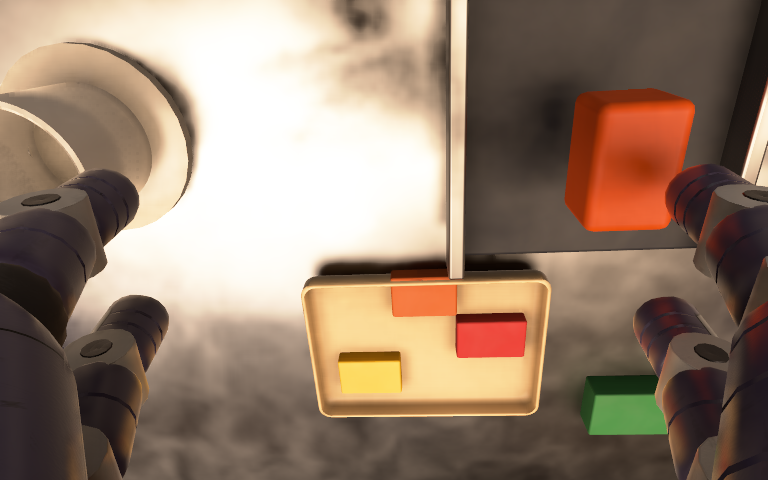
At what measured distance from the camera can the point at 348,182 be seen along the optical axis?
0.336m

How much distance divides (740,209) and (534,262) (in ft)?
0.721

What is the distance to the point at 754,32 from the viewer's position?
0.813 ft

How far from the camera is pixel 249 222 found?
354mm

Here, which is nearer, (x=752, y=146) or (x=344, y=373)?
(x=752, y=146)

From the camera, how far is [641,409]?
0.386m

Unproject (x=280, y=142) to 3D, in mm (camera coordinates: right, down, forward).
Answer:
(-71, -67, 326)

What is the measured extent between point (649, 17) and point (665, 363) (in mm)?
181

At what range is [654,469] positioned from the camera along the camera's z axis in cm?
44.9

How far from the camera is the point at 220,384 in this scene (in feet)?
1.397

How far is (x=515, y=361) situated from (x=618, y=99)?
23.9 cm

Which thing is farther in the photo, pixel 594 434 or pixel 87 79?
pixel 594 434

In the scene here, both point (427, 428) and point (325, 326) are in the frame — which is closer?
point (325, 326)

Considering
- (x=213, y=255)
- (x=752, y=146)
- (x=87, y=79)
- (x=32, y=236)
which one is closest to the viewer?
(x=32, y=236)

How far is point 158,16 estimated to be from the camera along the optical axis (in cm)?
29.4

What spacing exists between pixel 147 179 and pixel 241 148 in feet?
0.221

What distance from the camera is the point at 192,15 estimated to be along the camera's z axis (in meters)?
0.293

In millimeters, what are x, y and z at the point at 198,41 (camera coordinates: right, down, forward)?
(-117, -125, 299)

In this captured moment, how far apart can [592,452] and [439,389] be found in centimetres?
17.0

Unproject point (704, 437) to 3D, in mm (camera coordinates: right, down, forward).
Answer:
(94, 58, 139)

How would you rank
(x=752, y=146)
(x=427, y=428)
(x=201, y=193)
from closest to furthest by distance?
(x=752, y=146) < (x=201, y=193) < (x=427, y=428)

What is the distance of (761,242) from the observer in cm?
12.0

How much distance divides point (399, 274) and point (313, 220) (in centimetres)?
7.5
